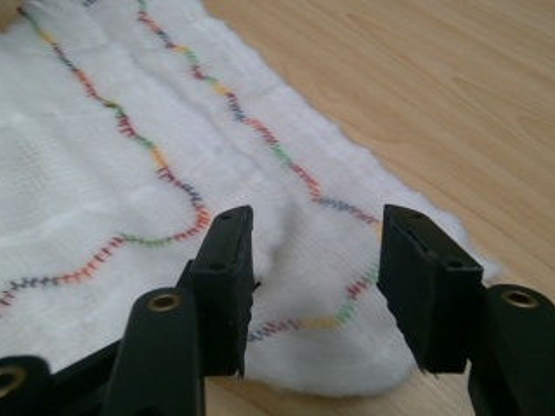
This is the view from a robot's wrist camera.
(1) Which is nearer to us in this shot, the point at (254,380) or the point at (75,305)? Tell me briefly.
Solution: That would be the point at (75,305).
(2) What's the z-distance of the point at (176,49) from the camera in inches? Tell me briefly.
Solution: Around 7.8 in.
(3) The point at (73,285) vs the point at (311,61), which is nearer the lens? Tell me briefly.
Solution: The point at (73,285) is closer.
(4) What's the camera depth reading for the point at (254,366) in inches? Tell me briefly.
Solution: Roughly 4.8 in.
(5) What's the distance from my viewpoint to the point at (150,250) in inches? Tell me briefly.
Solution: Estimated at 4.4 in.
